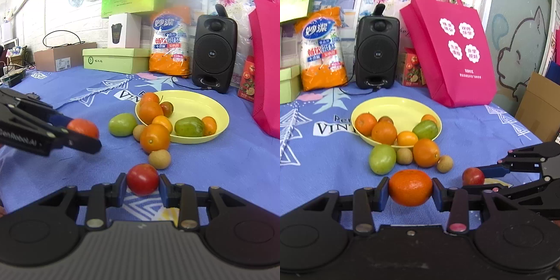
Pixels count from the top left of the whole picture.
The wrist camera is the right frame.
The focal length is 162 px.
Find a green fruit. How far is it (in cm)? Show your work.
Location: (425, 129)
Endpoints: (420, 122), (433, 138)
Apparent size = sqrt((433 - 420)^2 + (138 - 122)^2) = 21 px
Physical size: about 3.6 cm
Depth = focal length * physical size / apparent size = 162 * 3.6 / 21 = 27.8 cm
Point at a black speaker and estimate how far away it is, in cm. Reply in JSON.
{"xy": [376, 49], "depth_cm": 39.2}
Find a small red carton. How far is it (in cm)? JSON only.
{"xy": [412, 69], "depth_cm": 48.0}
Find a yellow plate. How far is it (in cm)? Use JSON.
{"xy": [402, 108], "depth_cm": 38.7}
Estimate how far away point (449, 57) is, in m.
0.42
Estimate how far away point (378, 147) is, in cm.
22.2
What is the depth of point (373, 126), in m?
0.27
